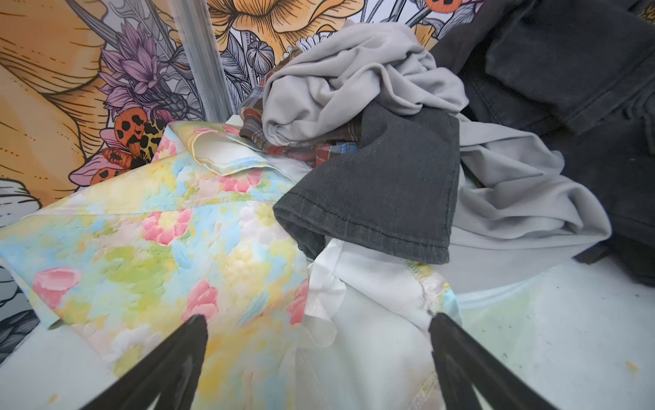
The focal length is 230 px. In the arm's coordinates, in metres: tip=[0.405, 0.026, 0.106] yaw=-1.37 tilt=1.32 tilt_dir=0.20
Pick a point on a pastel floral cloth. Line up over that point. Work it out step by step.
Pastel floral cloth: at (166, 244)
Where the gripper would land: (320, 388)
Offset right in the image ≈ -0.136 m
Offset up in the image ≈ 0.094 m
Image right, in the arm's axes = (cos(yaw), sin(yaw)) = (cos(-1.37), sin(-1.37)) = (0.199, -0.980)
Image up, in the arm's axes = (-sin(yaw), cos(yaw)) = (0.980, 0.199)
Move = offset right × image right + offset up × image up = -0.136 × (0.199, -0.980) + 0.094 × (0.980, 0.199) = (0.065, 0.152) m
Goal = tip + move = (0.405, 0.026) + (0.065, 0.152) = (0.470, 0.178) m
Distance to move = √(0.065² + 0.152²) = 0.165 m
Lined up before the move (within 0.02 m)? 0.165 ≥ 0.02, so no
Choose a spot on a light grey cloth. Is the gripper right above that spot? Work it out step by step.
Light grey cloth: at (372, 62)
Where the gripper would land: (320, 388)
Offset right in the image ≈ 0.047 m
Offset up in the image ≈ 0.176 m
Image right, in the arm's axes = (cos(yaw), sin(yaw)) = (cos(-1.37), sin(-1.37)) = (0.199, -0.980)
Image up, in the arm's axes = (-sin(yaw), cos(yaw)) = (0.980, 0.199)
Move = offset right × image right + offset up × image up = 0.047 × (0.199, -0.980) + 0.176 × (0.980, 0.199) = (0.182, -0.011) m
Goal = tip + move = (0.405, 0.026) + (0.182, -0.011) = (0.587, 0.015) m
Distance to move = √(0.182² + (-0.011)²) = 0.182 m
Lined up (within 0.02 m)? 0.182 ≥ 0.02, so no
